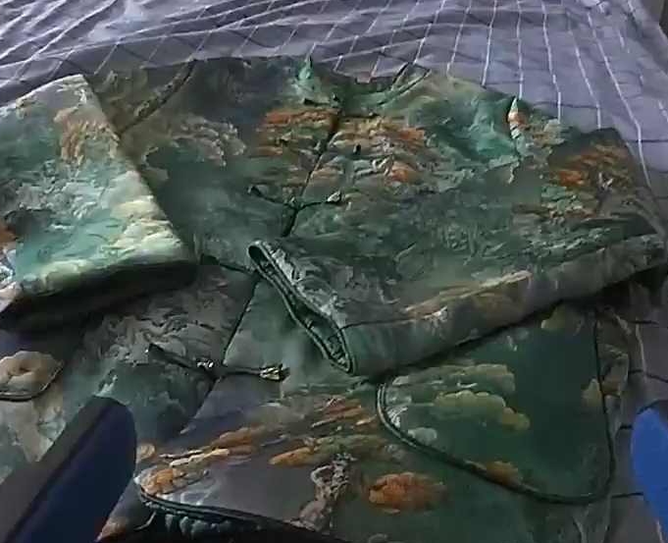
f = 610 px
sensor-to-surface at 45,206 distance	433 mm
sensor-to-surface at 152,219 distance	426 mm
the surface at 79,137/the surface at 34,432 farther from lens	the surface at 79,137
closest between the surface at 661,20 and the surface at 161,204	the surface at 161,204
